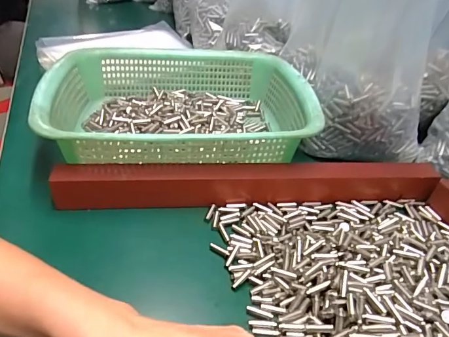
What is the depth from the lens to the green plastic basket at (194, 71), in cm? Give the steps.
Edges: (29, 105), (321, 107)
Actual span across the view ≈ 34.9 cm
Span in pixels = √((321 - 29)² + (107 - 105)²) = 292 px
Focal length ≈ 360 px
Distance = focal length × actual span / span in pixels = 360 × 34.9 / 292 = 43.0 cm
